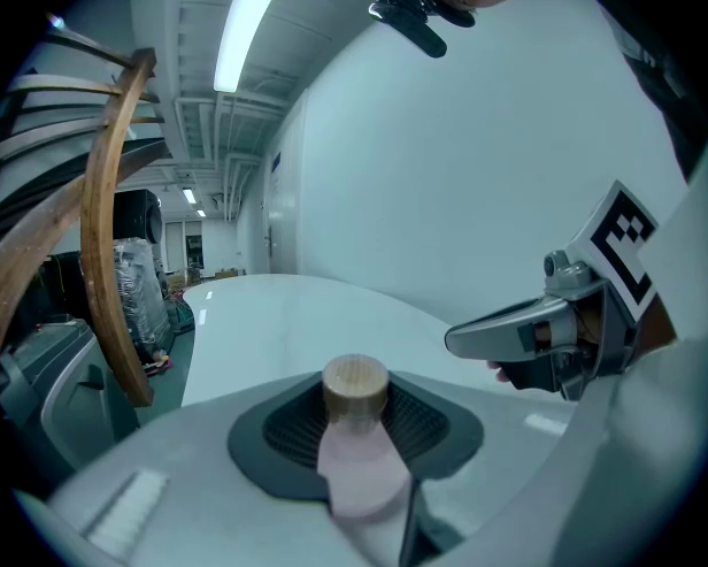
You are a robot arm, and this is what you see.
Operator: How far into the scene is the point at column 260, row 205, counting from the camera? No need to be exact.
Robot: The camera is 77 inches from the point at column 260, row 205.
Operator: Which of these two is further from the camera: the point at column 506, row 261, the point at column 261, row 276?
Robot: The point at column 261, row 276 is farther.
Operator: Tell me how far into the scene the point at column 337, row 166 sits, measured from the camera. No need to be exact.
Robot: Estimated at 27 inches.
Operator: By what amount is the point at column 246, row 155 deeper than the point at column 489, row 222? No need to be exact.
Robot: I'd say 55 inches.
